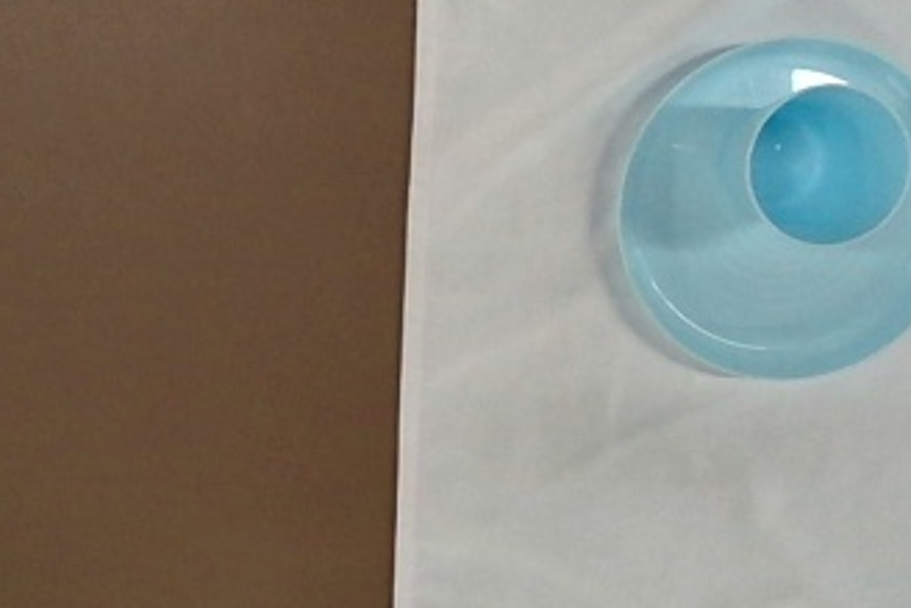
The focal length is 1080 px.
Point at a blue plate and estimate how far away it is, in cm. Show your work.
Location: (792, 179)
Opposite edges: (792, 40), (792, 376)
Size in the image = 376 - 40 = 336 px
True size ≈ 18.5 cm
Distance = focal length · true size / size in the image = 1080 · 18.5 / 336 = 59.5 cm
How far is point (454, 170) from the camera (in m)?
0.599
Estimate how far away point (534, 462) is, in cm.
62.5
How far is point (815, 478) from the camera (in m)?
0.618
